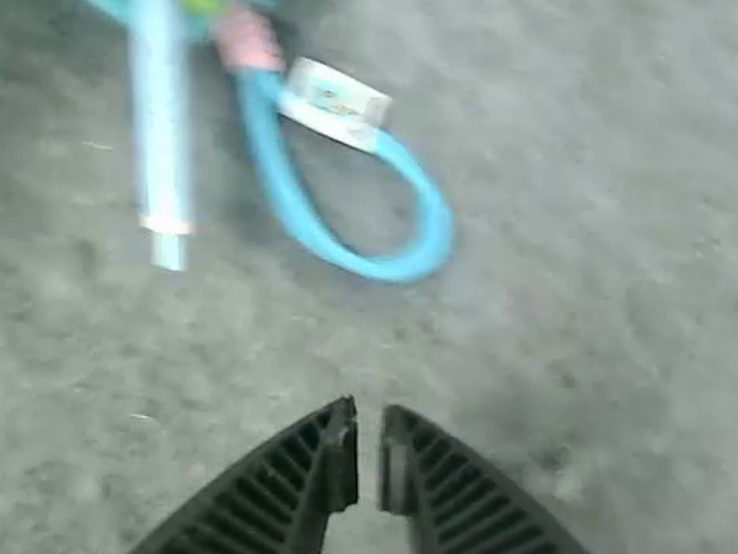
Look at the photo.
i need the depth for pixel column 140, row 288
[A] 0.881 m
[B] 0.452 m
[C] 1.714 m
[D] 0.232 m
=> D
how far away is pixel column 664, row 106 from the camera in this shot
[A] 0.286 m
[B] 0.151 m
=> A
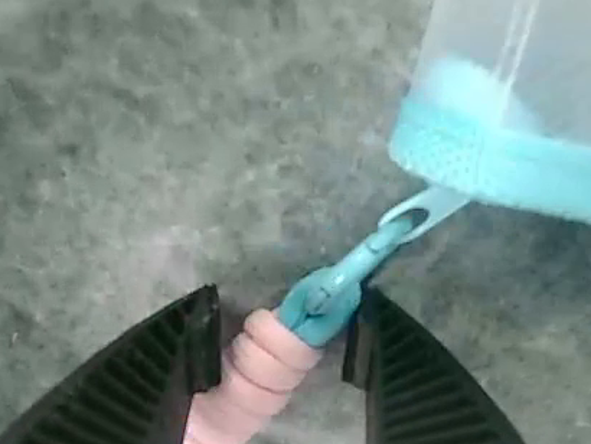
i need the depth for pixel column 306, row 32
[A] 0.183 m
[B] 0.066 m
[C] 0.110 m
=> C
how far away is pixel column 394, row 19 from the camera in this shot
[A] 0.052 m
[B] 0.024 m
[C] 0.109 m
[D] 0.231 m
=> C
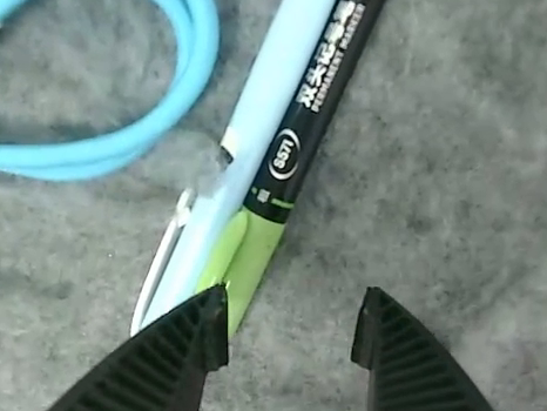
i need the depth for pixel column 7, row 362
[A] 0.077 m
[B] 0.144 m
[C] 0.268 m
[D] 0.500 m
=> B
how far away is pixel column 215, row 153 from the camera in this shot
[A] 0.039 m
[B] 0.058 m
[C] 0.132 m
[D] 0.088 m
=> C
